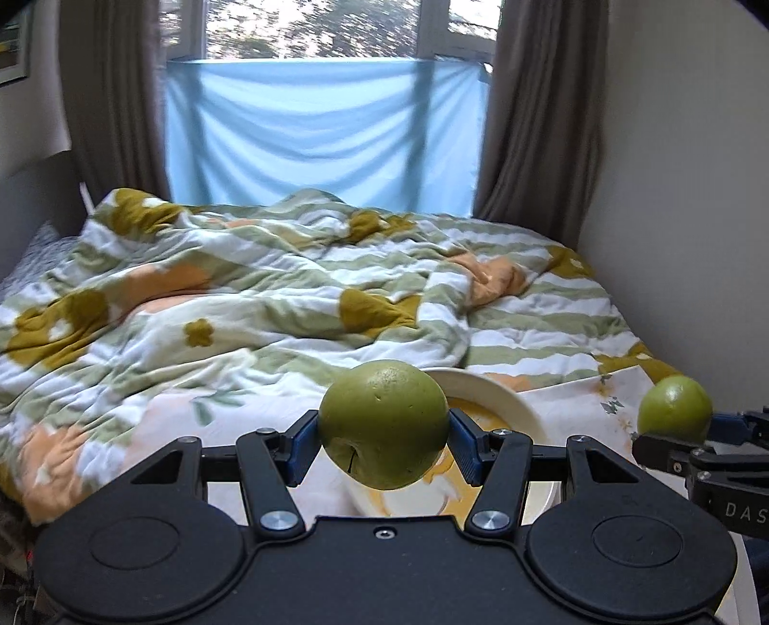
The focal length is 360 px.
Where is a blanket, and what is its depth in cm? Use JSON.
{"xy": [222, 305], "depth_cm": 69.3}
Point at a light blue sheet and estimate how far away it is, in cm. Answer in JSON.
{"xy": [385, 133], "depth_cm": 125.3}
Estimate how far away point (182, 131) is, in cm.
112.9
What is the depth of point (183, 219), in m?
0.817
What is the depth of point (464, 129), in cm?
125.8
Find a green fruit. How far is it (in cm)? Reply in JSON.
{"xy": [383, 419], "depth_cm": 11.9}
